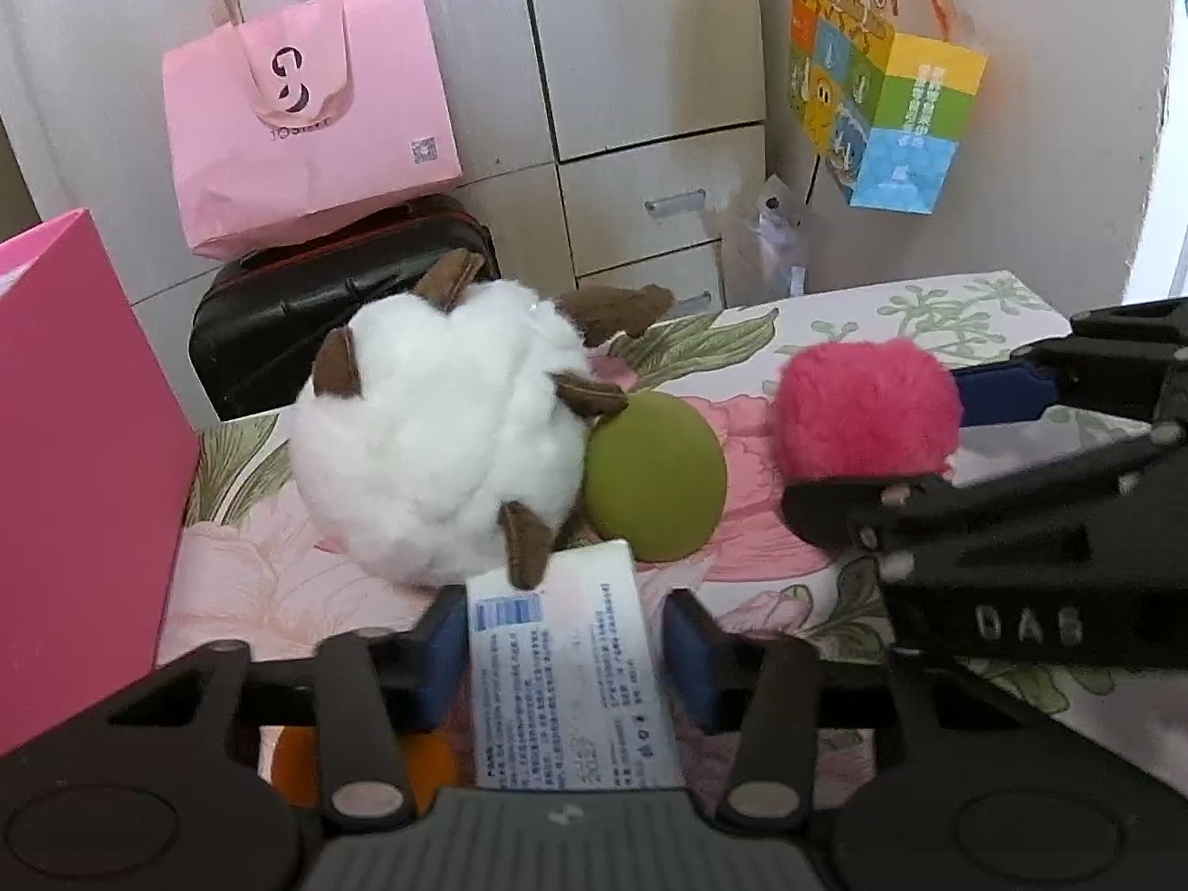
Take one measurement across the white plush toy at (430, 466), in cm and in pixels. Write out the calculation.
True size ~ 7.8 cm
Edges: (381, 575), (515, 283)
Size in the image = sqrt((515 - 381)**2 + (575 - 283)**2) = 321 px
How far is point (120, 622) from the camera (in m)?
0.16
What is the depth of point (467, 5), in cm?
69.8
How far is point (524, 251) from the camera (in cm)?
94.2
